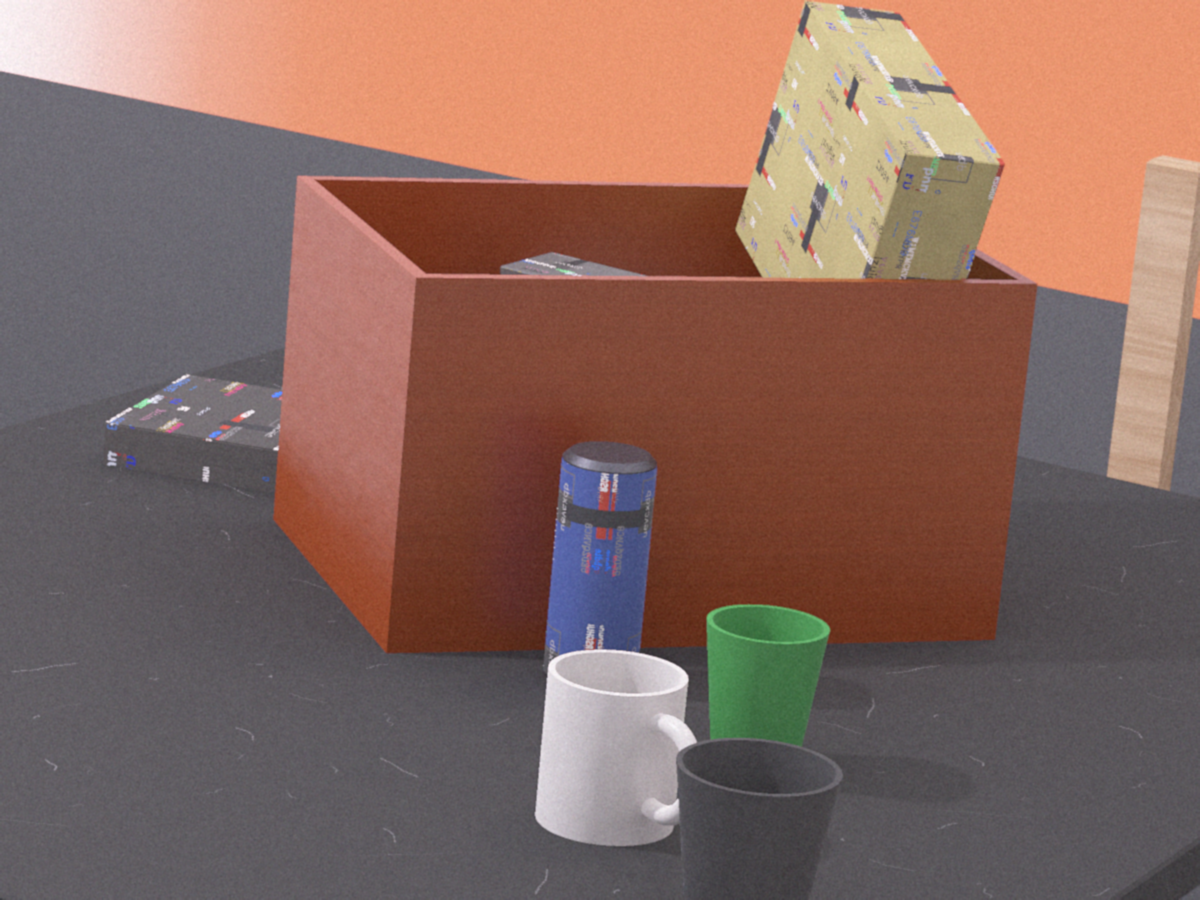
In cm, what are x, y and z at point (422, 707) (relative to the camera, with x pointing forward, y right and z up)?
(221.8, -9.7, -14.1)

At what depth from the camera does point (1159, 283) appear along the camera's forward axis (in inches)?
149.19

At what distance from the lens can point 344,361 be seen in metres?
2.382

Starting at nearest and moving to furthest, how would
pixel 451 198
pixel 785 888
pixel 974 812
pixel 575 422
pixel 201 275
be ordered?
pixel 785 888, pixel 974 812, pixel 575 422, pixel 451 198, pixel 201 275

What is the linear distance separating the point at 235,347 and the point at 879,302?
157.34 inches

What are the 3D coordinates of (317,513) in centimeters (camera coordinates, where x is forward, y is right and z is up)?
(244.0, -17.0, -3.8)

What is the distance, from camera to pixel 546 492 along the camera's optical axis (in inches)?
90.82

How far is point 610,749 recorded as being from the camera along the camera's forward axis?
202.6cm

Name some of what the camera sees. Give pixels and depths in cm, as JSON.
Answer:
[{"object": "mug", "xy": [612, 747], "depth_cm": 202.6}, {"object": "cup", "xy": [763, 671], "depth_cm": 212.8}]

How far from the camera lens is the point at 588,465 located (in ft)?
7.325

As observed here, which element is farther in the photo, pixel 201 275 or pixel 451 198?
pixel 201 275

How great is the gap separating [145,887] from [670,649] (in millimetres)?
505

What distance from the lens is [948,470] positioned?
2386 millimetres

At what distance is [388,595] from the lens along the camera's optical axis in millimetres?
2298

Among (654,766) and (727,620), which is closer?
(654,766)

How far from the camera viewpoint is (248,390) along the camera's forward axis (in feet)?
8.940

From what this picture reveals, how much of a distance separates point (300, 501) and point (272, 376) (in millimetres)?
413

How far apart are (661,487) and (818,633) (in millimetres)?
199
